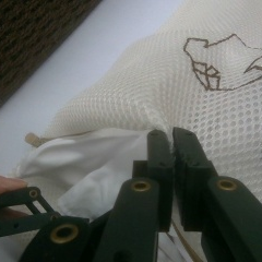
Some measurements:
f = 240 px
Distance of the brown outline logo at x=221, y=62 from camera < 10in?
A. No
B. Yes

B

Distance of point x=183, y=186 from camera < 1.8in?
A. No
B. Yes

A

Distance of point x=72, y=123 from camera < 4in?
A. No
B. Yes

A

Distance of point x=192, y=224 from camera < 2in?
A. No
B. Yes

A

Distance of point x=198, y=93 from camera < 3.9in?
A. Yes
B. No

B

